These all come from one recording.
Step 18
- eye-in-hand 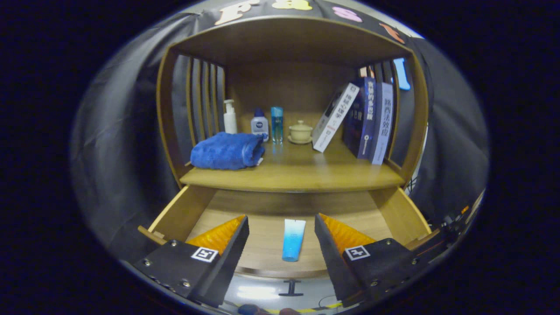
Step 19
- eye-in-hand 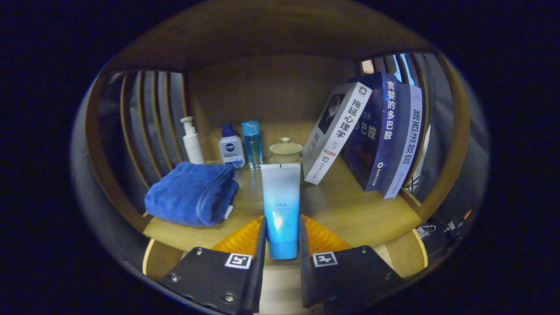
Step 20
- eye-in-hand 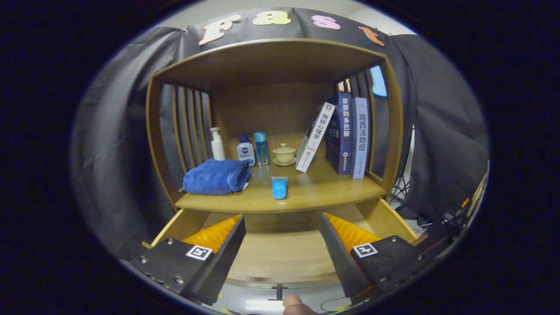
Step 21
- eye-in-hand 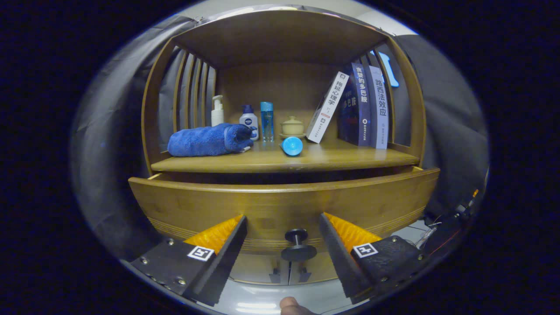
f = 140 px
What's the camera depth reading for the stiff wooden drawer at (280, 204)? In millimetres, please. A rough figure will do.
142 millimeters
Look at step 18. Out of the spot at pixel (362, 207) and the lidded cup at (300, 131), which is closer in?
the spot at pixel (362, 207)
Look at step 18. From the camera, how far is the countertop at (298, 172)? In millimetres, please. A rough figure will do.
308 millimeters
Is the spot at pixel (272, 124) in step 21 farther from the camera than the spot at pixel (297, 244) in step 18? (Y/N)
Y
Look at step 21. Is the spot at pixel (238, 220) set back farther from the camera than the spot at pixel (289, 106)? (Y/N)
N
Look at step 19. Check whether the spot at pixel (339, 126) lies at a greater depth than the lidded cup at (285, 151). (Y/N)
N
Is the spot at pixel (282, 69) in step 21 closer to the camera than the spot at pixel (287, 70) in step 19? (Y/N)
N
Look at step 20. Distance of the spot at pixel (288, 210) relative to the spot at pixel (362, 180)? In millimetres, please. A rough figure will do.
229 millimeters
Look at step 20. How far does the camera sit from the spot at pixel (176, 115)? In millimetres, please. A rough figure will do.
285 millimeters
